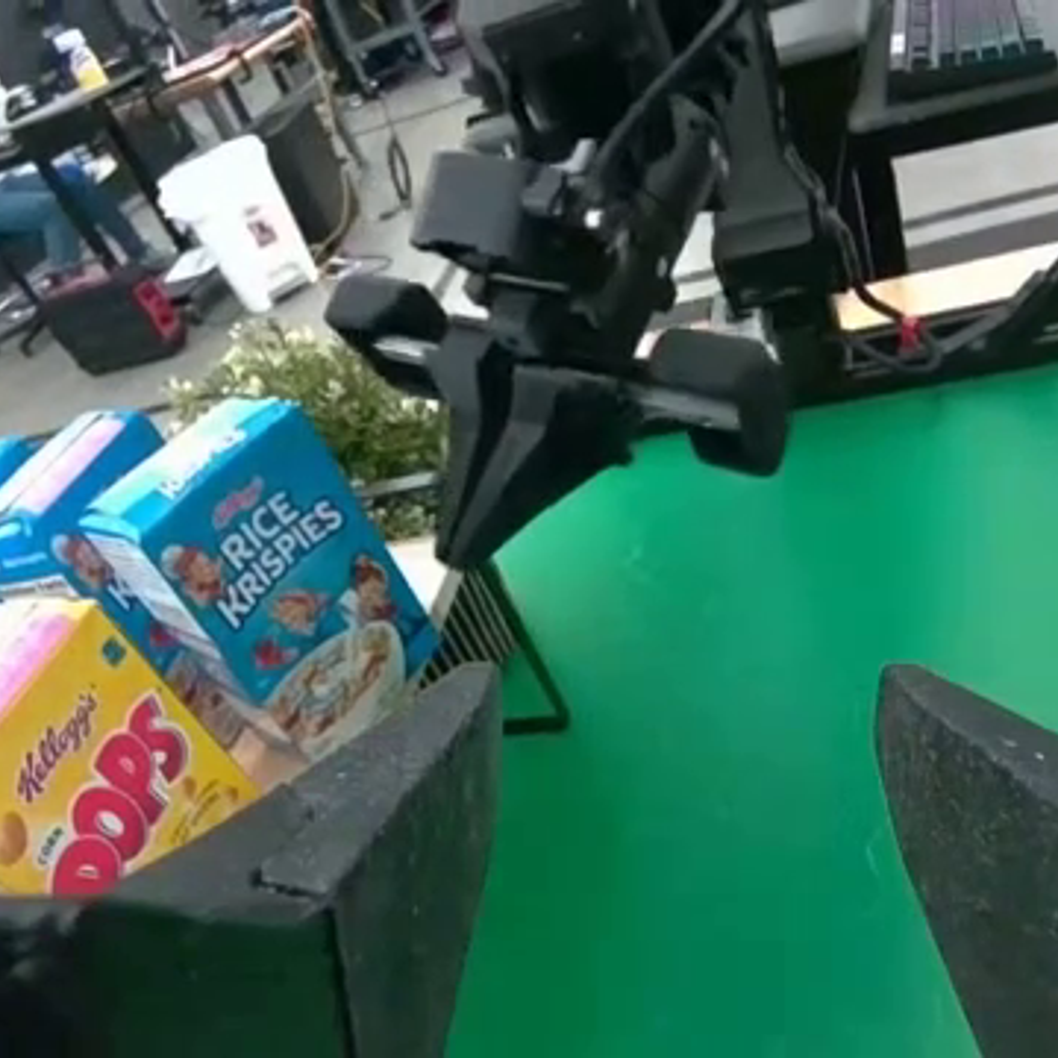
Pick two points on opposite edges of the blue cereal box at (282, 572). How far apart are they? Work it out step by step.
Actual span: about 7.4 cm
Endpoints: (188, 645), (360, 513)
Apparent span = sqrt((360 - 188)^2 + (645 - 513)^2) = 217 px
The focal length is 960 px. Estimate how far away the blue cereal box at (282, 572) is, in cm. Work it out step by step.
Distance from the camera = focal length * actual span / apparent span = 960 * 7.4 / 217 = 32.7 cm
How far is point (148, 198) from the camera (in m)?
4.247
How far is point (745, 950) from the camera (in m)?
0.407
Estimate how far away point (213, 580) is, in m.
0.309
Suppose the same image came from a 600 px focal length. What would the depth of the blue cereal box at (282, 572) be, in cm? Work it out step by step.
Distance from the camera = focal length * actual span / apparent span = 600 * 7.4 / 217 = 20.5 cm
